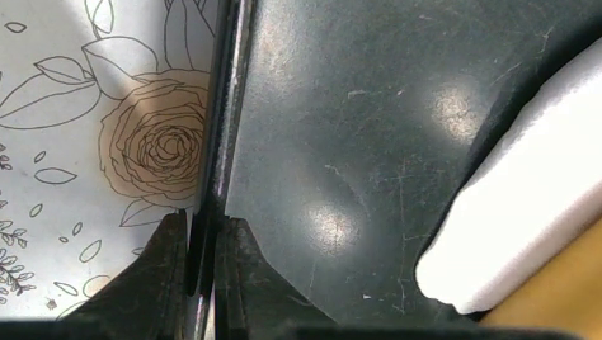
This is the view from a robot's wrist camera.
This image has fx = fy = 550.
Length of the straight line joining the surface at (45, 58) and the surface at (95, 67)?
About 1.1 centimeters.
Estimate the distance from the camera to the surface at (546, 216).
About 21.6 centimeters.
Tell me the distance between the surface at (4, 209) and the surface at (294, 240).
About 8.8 centimeters.
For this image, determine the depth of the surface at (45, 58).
About 11.3 centimeters.
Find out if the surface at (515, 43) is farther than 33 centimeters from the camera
No.
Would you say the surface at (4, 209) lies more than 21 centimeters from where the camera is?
No.
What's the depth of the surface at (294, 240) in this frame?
About 17.7 centimeters.
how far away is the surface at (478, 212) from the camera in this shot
About 20.3 centimeters.
